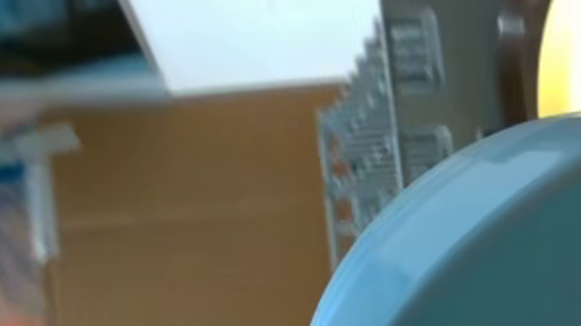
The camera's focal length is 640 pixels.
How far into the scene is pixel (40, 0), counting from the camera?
116 cm
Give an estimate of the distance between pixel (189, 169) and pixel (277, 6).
41 cm
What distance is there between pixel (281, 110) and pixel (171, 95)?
21 cm
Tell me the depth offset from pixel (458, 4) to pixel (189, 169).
68 cm
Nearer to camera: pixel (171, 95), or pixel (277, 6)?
pixel (277, 6)
